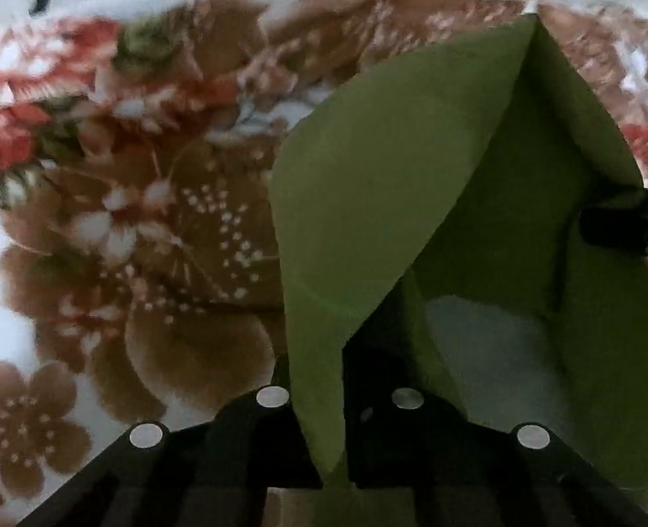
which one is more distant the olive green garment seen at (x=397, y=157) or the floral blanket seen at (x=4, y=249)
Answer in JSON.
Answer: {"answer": "floral blanket"}
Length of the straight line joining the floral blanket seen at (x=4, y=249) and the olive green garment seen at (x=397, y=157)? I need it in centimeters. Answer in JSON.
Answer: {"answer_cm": 23.5}
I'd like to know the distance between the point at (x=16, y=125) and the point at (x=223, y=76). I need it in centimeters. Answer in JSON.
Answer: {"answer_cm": 15.6}
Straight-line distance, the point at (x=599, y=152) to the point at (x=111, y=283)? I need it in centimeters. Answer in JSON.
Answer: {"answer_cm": 25.5}
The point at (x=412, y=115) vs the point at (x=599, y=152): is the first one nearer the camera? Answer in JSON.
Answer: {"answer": true}
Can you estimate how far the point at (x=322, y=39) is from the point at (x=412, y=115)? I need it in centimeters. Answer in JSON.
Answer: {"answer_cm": 23.9}
